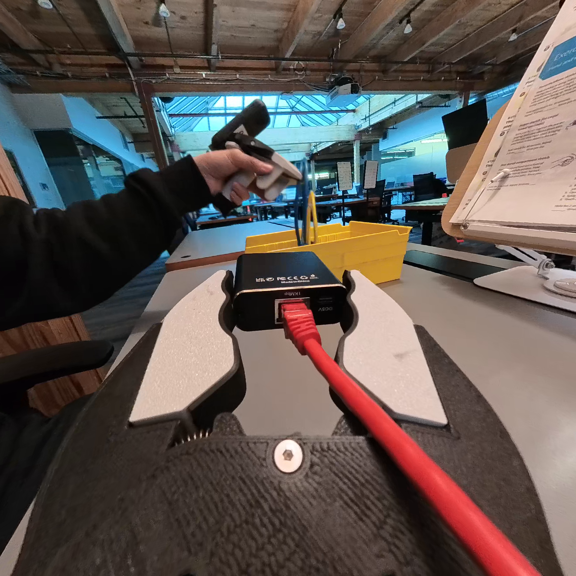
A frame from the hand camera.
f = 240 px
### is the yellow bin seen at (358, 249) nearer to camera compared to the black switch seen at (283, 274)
No

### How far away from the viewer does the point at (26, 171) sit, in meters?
Seen from the camera, the point at (26, 171) lies at a depth of 3.641 m.

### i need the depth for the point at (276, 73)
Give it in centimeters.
Measured from the camera, the point at (276, 73) is 453.6 cm away.

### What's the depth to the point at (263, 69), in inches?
The distance between the lens and the point at (263, 69) is 176.3 in.

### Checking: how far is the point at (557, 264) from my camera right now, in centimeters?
The point at (557, 264) sits 140.3 cm from the camera.

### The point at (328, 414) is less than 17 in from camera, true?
Yes

